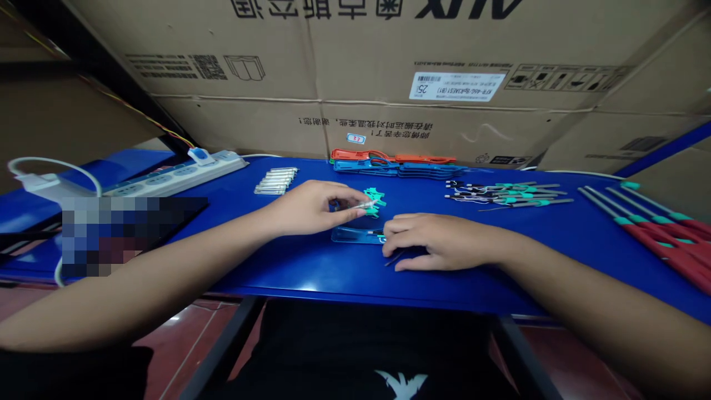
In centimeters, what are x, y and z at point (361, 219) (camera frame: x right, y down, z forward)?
(0.1, 4.6, 30.9)

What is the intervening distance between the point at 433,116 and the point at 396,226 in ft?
1.023

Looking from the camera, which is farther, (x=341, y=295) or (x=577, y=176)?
(x=577, y=176)

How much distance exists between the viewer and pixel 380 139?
1.348 ft

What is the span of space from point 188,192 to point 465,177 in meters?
0.616

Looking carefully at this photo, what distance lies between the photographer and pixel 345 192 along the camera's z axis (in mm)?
225

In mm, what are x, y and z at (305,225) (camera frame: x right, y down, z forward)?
(-61, 36, 193)

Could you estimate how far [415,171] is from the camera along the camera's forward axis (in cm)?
41.0

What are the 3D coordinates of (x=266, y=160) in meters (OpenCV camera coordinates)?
(-0.257, -0.141, 0.484)

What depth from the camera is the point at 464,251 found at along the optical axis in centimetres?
18.6

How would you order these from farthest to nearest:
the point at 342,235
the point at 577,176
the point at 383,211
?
the point at 577,176, the point at 383,211, the point at 342,235

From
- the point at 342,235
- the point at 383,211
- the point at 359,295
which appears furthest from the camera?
the point at 383,211

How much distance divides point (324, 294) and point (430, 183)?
0.337 metres

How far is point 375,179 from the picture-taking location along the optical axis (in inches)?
16.35

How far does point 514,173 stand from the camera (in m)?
0.450

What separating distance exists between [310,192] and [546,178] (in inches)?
21.86

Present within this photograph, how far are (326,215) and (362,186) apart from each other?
0.219 metres

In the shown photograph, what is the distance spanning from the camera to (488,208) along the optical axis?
1.115ft

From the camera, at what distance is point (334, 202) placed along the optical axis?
0.924 feet

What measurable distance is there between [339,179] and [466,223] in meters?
0.303

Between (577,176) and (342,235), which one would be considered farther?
(577,176)

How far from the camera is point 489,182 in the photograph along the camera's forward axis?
40.2cm
